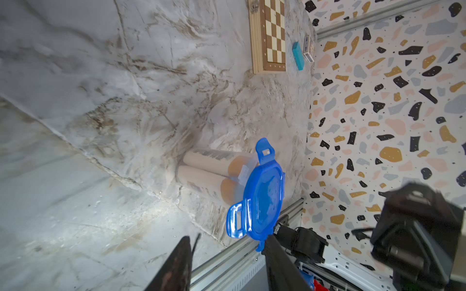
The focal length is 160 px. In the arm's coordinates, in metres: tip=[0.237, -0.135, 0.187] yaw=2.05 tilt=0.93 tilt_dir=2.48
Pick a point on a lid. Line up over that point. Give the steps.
Lid: at (251, 215)
Where the gripper would land: (122, 183)
Gap right in the image ~ 0.064 m
Gap up in the image ~ -0.018 m
Image right, in the arm's axes = (cos(yaw), sin(yaw)) = (cos(2.05), sin(2.05)) = (-0.461, 0.887)
Image up, in the arm's axes = (-sin(yaw), cos(yaw)) = (-0.887, -0.461)
Move = gap right * image right + gap up * image up = 0.064 * (-0.461, 0.887) + (-0.018) * (-0.887, -0.461) = (-0.014, 0.065) m
New position = tip + move = (0.237, -0.135) + (-0.014, 0.065) = (0.223, -0.070) m
Length of the move = sqrt((-0.014)**2 + 0.065**2) = 0.066 m
Lined up already (within 0.02 m)? 0.066 >= 0.02, so no
